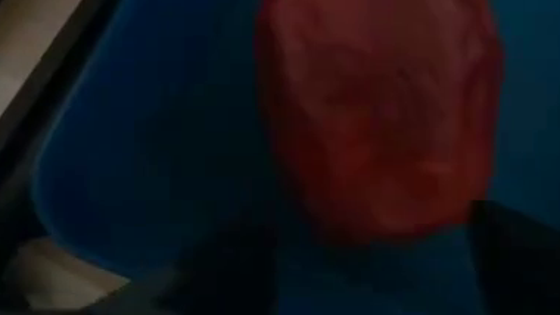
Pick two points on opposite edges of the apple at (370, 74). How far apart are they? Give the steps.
Actual span ~ 5.9 cm
Endpoints: (258, 86), (503, 60)
Span in the image = sqrt((503 - 258)**2 + (86 - 60)**2) = 246 px
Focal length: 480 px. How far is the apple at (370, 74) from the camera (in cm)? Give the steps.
Distance from the camera = focal length * actual span / span in the image = 480 * 5.9 / 246 = 11.5 cm
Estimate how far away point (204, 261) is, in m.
0.073
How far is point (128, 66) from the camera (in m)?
0.112
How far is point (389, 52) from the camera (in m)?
0.105
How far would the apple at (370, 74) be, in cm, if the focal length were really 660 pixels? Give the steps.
Distance from the camera = focal length * actual span / span in the image = 660 * 5.9 / 246 = 15.8 cm
